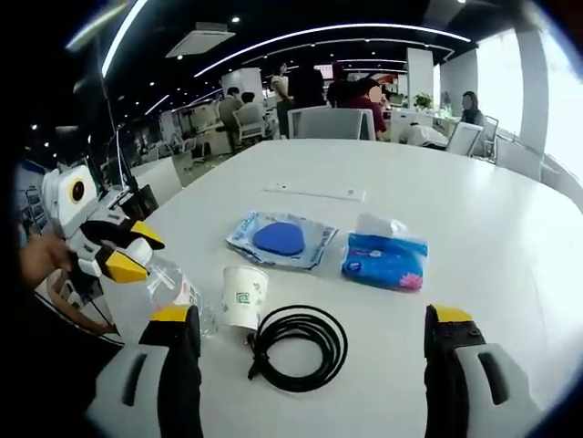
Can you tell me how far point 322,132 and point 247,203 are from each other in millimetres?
866

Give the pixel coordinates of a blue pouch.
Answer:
[281,240]

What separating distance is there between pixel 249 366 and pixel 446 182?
72.2cm

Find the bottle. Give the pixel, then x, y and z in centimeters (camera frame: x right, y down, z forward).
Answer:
(176, 291), at (-14.6, 7.7, 16.9)

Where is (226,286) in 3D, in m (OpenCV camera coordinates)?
(-0.110, 0.089, 0.237)

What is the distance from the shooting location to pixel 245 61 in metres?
3.672

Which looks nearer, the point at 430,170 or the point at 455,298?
the point at 455,298

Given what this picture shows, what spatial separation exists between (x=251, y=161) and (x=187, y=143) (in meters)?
4.152

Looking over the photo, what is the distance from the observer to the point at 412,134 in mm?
1399

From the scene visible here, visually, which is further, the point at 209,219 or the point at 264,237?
the point at 209,219

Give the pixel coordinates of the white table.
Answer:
(475, 219)

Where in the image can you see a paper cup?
(242, 296)

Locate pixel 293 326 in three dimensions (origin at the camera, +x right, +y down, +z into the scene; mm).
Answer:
(-18, 142, 236)

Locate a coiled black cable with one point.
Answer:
(299, 345)

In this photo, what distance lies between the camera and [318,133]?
1.185 meters

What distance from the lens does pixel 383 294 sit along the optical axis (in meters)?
0.266

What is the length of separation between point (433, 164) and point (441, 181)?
16.0cm

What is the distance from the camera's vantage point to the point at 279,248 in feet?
1.178

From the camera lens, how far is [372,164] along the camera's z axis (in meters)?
0.665

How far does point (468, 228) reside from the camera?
0.341 metres

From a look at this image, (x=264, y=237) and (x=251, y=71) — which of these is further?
(x=251, y=71)

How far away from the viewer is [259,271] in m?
0.261

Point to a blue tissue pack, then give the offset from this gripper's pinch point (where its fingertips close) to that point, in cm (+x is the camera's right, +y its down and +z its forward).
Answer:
[384, 261], offset (11.2, 0.6, 15.4)
